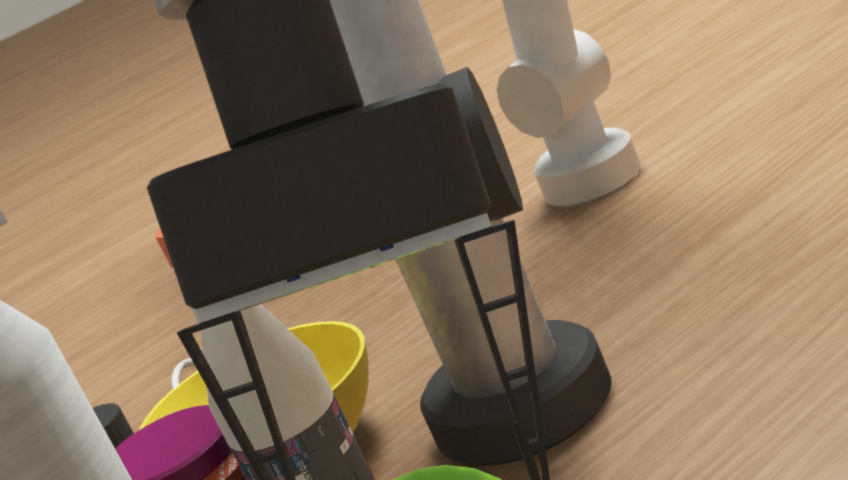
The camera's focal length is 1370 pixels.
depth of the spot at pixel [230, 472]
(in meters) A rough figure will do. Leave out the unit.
0.72
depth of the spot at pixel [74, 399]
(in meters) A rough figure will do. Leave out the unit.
0.58
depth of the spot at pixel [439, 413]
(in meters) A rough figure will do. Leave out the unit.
0.83
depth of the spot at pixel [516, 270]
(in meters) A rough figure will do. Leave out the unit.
0.49
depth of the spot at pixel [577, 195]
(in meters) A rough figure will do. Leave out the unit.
1.15
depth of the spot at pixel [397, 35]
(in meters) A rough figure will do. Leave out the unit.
0.78
